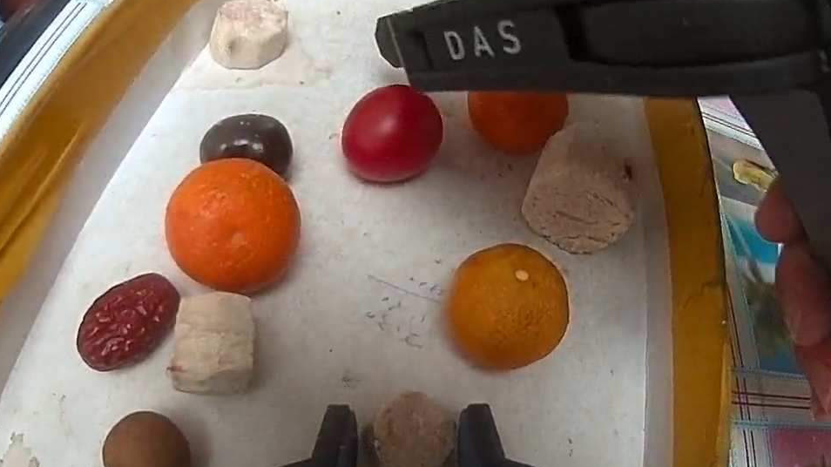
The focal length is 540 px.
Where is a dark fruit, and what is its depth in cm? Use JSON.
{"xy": [246, 143], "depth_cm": 14.5}
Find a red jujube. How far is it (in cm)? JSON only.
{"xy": [128, 321], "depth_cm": 11.9}
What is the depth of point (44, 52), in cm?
17.8
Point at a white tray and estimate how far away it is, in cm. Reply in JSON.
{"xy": [674, 206], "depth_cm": 16.3}
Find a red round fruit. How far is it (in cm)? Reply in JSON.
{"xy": [391, 134], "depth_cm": 15.5}
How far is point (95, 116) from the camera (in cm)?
13.6
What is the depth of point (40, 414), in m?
0.12
